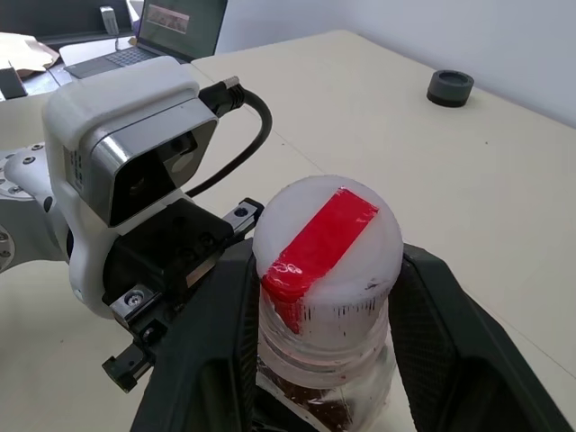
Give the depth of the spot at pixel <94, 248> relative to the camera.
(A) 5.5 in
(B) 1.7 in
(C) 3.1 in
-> (A) 5.5 in
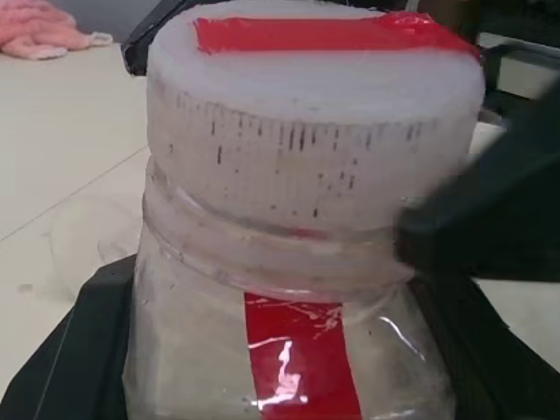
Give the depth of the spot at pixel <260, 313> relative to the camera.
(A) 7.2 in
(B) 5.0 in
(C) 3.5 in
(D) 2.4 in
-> (D) 2.4 in
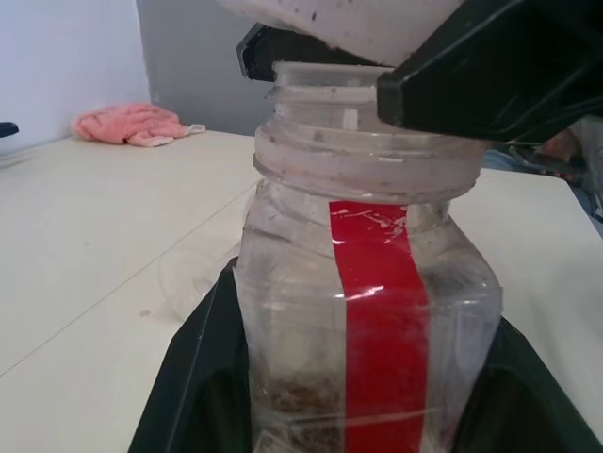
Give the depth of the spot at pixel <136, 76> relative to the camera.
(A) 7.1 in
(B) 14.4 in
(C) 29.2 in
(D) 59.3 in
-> (C) 29.2 in
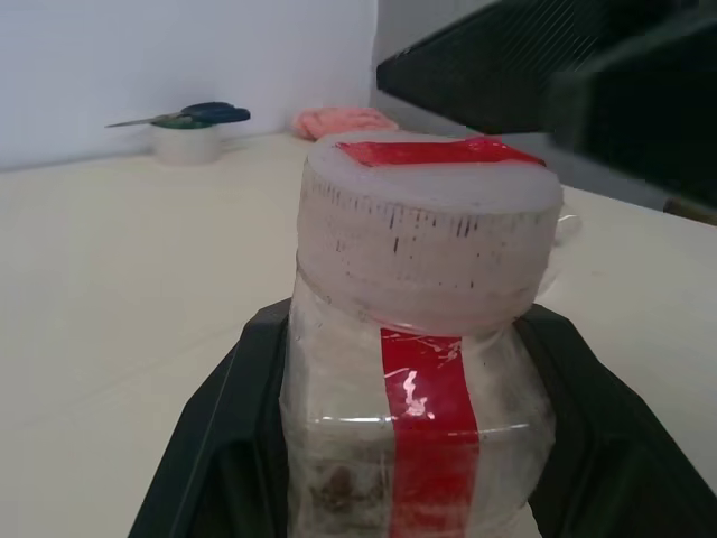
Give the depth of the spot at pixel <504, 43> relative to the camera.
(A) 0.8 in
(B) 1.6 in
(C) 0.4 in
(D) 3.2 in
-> (D) 3.2 in
